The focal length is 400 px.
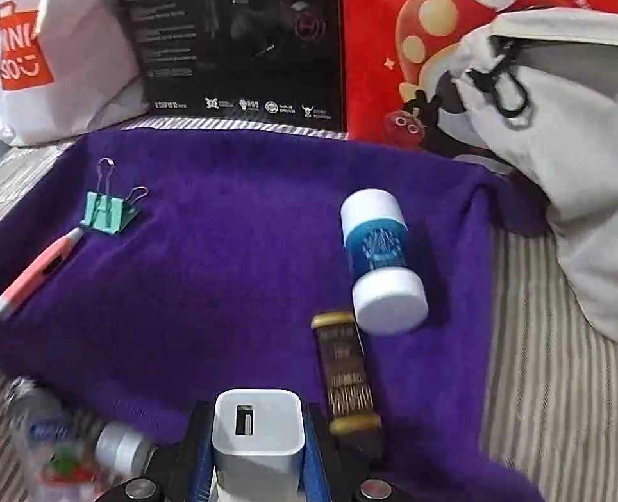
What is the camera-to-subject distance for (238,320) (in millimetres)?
206

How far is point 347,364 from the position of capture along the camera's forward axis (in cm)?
17.6

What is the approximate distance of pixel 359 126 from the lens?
1.044 feet

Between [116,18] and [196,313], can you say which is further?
[116,18]

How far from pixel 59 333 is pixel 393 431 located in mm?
199

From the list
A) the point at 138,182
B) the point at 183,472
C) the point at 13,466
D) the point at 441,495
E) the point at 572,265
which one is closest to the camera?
the point at 183,472

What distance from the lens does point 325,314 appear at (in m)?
0.196

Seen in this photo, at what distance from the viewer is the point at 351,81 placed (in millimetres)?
299

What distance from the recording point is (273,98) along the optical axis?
0.342 metres

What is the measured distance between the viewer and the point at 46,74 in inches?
11.79

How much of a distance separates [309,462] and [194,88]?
360 mm

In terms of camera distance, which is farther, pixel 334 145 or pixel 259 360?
pixel 334 145

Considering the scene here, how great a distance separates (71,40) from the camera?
11.43 inches

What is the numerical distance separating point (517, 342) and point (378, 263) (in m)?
0.096

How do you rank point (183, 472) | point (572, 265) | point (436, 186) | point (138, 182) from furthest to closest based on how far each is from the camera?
point (138, 182), point (436, 186), point (572, 265), point (183, 472)

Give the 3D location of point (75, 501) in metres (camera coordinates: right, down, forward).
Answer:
(-0.097, 0.103, 0.119)

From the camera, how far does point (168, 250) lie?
0.245 m

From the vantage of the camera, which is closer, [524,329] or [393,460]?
[393,460]

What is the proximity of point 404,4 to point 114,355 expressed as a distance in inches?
11.37

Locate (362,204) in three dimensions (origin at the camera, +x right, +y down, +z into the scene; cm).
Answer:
(3.0, -2.6, 21.6)

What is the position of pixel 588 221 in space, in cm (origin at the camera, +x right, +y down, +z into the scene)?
(16.2, -2.4, 18.7)

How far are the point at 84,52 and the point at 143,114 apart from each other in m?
0.107

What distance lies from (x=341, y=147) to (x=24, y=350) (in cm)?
22.9
